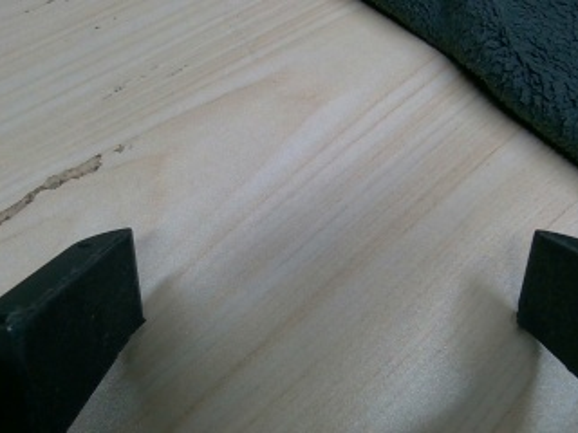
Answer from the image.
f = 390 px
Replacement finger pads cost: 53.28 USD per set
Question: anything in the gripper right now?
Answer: No, the jaws are open with nothing between them.

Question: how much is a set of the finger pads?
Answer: 53.28 USD

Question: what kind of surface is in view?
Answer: It's a light surface with wood grain and a few darker marks.

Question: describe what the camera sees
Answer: Two dark gripper fingers are over a pale wood-grain surface, with a dark fuzzy fabric at the top right.

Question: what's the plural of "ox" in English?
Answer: oxen

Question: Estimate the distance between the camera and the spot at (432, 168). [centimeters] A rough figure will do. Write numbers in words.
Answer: twelve centimetres

